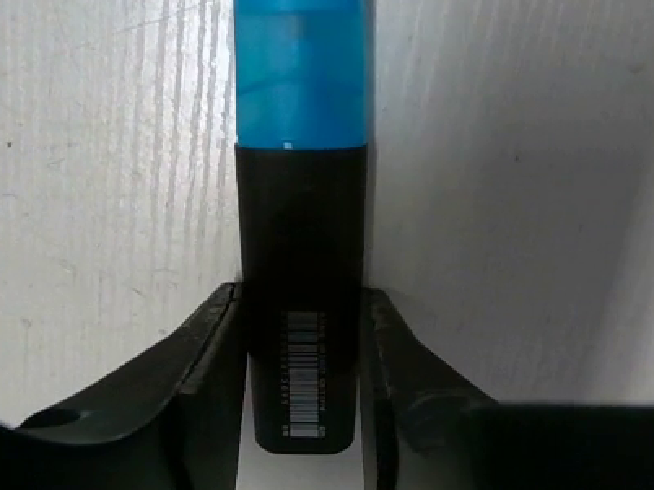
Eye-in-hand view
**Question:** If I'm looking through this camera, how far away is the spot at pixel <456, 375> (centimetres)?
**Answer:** Approximately 9.3 centimetres.

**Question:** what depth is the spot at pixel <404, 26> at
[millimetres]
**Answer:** About 134 millimetres.

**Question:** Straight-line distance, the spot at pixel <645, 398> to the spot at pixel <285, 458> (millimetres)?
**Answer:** About 90 millimetres apart.

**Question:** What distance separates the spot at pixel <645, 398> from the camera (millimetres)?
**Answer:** Roughly 154 millimetres from the viewpoint.

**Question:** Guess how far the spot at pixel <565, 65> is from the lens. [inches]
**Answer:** That's 5.3 inches.

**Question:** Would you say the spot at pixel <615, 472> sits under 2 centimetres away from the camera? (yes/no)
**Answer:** No

